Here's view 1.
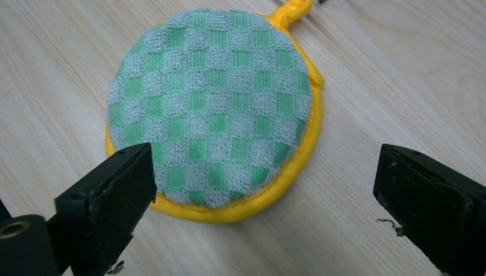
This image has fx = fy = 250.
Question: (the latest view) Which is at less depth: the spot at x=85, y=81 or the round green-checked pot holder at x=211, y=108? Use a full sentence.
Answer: The round green-checked pot holder at x=211, y=108 is the nearer one.

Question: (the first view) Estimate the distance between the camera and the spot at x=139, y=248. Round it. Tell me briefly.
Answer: 14 cm from the camera.

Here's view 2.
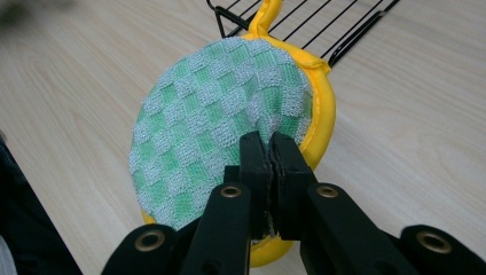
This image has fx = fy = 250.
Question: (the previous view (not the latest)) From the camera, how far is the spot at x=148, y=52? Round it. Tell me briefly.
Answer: That's 13 cm.

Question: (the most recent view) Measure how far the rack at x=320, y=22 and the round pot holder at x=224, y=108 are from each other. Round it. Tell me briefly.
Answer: Roughly 21 cm in a straight line.

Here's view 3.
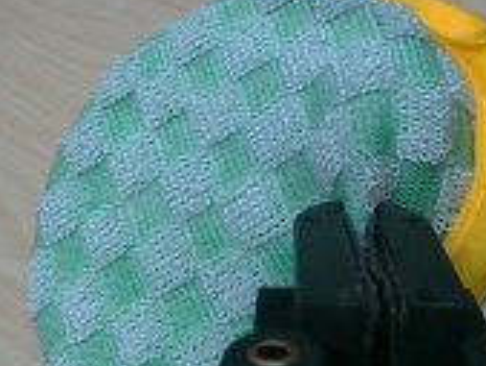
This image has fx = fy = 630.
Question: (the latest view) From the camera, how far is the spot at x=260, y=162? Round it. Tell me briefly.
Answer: Somewhere near 12 cm.

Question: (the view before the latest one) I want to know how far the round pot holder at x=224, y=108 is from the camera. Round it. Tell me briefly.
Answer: I'd estimate 11 cm.

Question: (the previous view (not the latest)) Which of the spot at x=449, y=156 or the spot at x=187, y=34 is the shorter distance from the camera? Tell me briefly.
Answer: Should be the spot at x=449, y=156.

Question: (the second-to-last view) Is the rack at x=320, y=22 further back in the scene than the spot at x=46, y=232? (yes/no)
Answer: yes

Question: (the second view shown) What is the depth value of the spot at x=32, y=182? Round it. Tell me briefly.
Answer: Its depth is about 23 cm.

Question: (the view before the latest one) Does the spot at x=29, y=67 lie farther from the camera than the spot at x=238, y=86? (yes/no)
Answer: yes

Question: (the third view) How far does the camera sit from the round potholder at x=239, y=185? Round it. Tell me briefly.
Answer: Looks like 12 cm.

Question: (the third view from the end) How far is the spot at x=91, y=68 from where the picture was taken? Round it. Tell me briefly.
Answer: It's roughly 16 cm from the lens.

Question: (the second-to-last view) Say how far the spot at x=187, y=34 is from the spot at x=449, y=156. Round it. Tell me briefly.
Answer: Roughly 27 cm in a straight line.

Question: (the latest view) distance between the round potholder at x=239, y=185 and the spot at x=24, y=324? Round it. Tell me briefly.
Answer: Approximately 19 cm.

